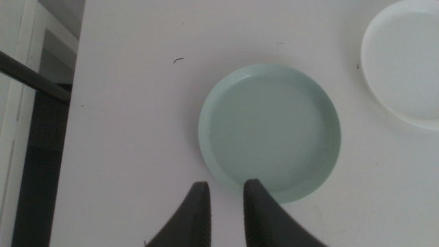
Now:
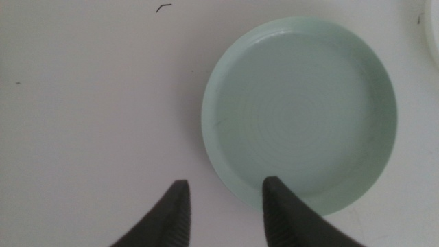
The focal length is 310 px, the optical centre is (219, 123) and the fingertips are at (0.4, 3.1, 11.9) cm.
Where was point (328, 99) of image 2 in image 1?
[291, 120]
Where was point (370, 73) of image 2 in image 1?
[321, 102]
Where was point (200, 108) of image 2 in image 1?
[199, 125]
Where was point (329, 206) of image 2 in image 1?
[292, 197]
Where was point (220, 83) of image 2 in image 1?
[212, 107]
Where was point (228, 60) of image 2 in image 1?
[217, 91]
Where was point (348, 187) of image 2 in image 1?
[308, 184]
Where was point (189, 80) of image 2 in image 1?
[192, 106]
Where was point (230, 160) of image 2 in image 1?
[220, 162]
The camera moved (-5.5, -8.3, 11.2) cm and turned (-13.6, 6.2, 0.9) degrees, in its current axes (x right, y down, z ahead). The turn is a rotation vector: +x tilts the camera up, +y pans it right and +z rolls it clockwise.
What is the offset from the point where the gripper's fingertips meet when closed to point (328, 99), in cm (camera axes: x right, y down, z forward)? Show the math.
In image 1: (291, 120)
Lens distortion: small
Without the rotation = (291, 120) rotated by (13.6, -6.2, -0.9) degrees = (257, 45)
Shift in x = 257 - 328 = -71 px
Pixels from centre = 257 - 219 = 38 px
Depth = (focal length * move right - pixels from centre * move ahead) / shift = (310 * (-5.5) - 38 * 11.2) / (-71) = (-1705 - 425.6) / (-71) = -2130.6 / (-71) = 30.0 cm
Right of the camera = (x - centre x) * depth / focal length = (328 - 219) * 30.0 / 310 = 10.5 cm
Down from the camera = (y - centre y) * depth / focal length = (99 - 123) * 30.0 / 310 = -2.3 cm
Offset = (right, down, depth) - fingertips = (10.5, -2.3, 30.0) - (0.4, 3.1, 11.9) = (10.1, -5.4, 18.1) cm
If I closed now, would that point be between the fingertips? no
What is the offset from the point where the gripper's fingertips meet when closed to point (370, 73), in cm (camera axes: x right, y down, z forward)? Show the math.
In image 1: (321, 102)
Lens distortion: small
Without the rotation = (321, 102) rotated by (13.6, -6.2, -0.9) degrees = (288, 26)
Shift in x = 288 - 370 = -82 px
Pixels from centre = 288 - 219 = 69 px
Depth = (focal length * move right - pixels from centre * move ahead) / shift = (310 * (-5.5) - 69 * 11.2) / (-82) = (-1705 - 772.8) / (-82) = -2477.8 / (-82) = 30.2 cm
Right of the camera = (x - centre x) * depth / focal length = (370 - 219) * 30.2 / 310 = 14.7 cm
Down from the camera = (y - centre y) * depth / focal length = (73 - 123) * 30.2 / 310 = -4.9 cm
Offset = (right, down, depth) - fingertips = (14.7, -4.9, 30.2) - (0.4, 3.1, 11.9) = (14.3, -8.0, 18.3) cm
If I closed now, would that point be between the fingertips? no
